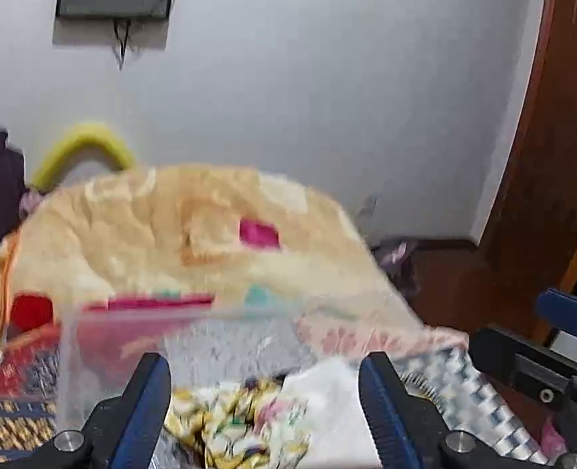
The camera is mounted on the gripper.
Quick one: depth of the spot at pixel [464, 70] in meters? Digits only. 1.86
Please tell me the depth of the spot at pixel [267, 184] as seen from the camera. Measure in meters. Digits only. 0.90
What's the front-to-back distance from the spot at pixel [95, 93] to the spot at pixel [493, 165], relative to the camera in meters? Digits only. 0.92
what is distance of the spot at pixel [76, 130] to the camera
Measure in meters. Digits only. 1.34
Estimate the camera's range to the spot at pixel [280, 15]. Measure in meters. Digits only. 1.43
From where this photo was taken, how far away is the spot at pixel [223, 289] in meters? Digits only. 0.58
